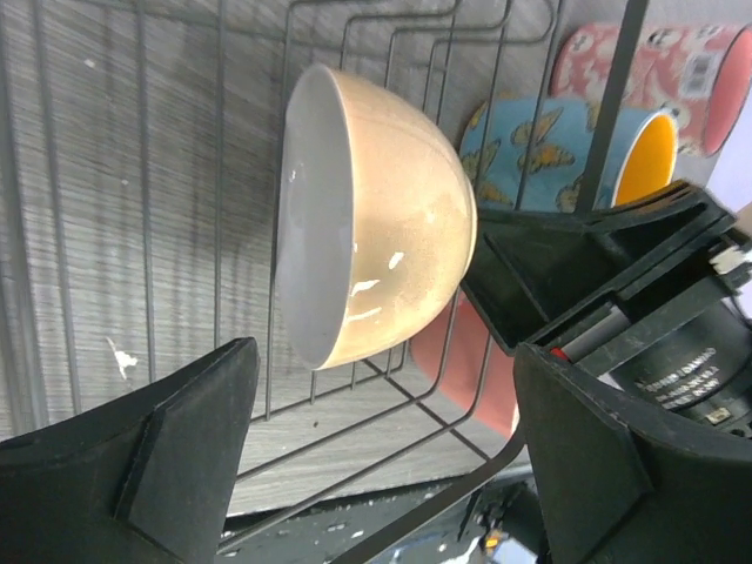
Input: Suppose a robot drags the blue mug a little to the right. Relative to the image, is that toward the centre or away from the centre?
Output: away from the centre
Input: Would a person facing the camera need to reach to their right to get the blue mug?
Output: no
